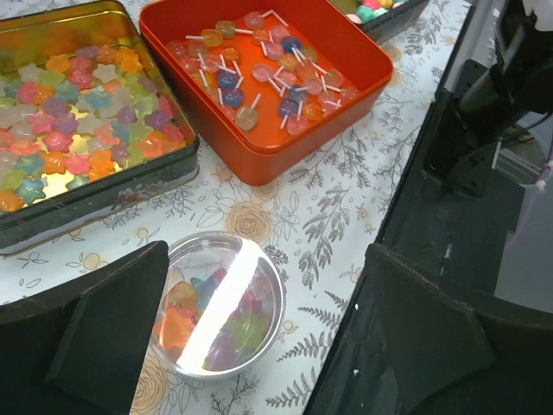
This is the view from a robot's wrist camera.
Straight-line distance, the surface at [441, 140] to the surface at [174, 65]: 29.0 cm.
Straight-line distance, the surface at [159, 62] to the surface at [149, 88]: 2.6 cm.
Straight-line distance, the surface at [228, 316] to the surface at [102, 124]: 20.7 cm.
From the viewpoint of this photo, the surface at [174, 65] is 28.4 cm away.
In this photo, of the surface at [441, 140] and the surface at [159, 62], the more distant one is the surface at [441, 140].
